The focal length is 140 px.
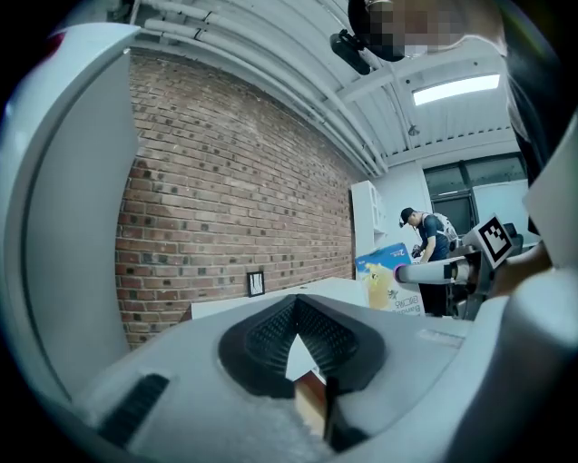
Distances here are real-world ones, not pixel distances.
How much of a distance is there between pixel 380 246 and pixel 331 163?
4.970 feet

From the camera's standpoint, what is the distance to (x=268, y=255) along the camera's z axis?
0.930m

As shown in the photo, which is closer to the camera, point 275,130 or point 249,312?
point 249,312

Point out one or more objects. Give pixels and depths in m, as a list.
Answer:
- box [389,276]: 0.178 m

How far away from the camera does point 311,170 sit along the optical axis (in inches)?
52.50

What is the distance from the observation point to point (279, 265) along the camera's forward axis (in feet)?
3.216

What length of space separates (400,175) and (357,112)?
161.4cm

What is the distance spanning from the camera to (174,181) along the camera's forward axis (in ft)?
1.916

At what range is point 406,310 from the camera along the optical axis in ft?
0.498

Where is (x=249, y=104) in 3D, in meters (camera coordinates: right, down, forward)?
(-0.352, -1.076, 0.890)

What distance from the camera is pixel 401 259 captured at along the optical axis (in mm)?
174

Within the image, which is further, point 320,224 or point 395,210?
point 395,210

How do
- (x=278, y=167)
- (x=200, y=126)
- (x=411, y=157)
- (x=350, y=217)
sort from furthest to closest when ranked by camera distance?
(x=411, y=157) > (x=350, y=217) > (x=278, y=167) > (x=200, y=126)

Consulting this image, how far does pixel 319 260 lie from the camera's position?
4.228 feet

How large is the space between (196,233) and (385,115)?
2746 mm

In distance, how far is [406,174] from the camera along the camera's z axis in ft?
6.966

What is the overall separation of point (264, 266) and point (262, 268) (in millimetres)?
18

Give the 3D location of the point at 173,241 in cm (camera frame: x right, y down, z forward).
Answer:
(-57.9, 5.5, 57.6)
